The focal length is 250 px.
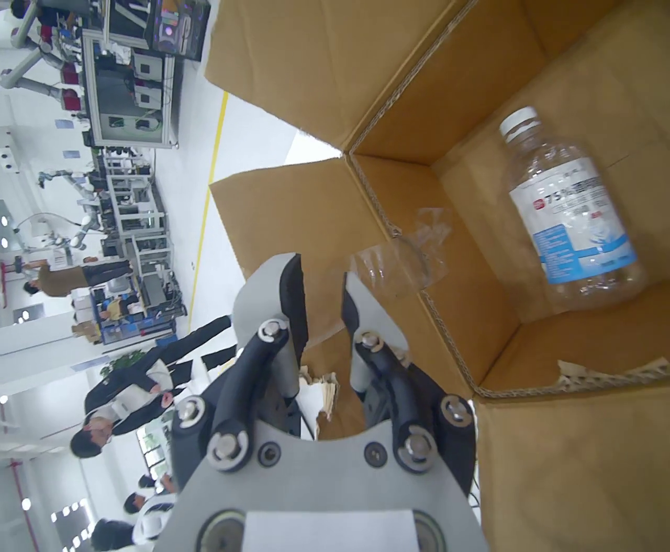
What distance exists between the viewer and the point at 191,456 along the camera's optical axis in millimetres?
62

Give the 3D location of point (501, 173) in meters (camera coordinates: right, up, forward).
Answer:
(0.187, 0.113, 0.259)

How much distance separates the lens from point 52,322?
15.941 feet

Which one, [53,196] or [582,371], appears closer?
[582,371]

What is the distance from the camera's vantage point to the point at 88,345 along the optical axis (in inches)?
201.48

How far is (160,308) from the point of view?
4.780m

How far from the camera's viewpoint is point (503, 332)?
0.254 metres

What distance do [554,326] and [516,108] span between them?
0.216m

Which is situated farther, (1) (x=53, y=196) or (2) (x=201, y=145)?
(1) (x=53, y=196)

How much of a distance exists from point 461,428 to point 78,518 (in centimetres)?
751.8

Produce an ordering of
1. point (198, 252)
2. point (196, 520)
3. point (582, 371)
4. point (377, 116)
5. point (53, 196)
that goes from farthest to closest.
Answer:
1. point (53, 196)
2. point (198, 252)
3. point (377, 116)
4. point (582, 371)
5. point (196, 520)

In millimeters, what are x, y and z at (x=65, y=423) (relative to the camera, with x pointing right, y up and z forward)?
(-5262, -2917, 4577)

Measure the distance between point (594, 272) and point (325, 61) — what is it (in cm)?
24.7

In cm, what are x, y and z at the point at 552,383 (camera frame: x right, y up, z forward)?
(14.9, -6.9, 15.5)

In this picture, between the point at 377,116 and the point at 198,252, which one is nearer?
the point at 377,116

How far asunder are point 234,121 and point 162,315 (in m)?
4.396

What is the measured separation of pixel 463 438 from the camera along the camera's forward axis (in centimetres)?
6.4

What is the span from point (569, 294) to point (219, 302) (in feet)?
10.368

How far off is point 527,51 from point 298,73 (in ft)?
0.605

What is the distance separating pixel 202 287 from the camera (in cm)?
339.6

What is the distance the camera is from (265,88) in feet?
0.553

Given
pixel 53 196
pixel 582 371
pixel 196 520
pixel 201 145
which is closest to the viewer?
pixel 196 520

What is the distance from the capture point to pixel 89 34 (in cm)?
182.7
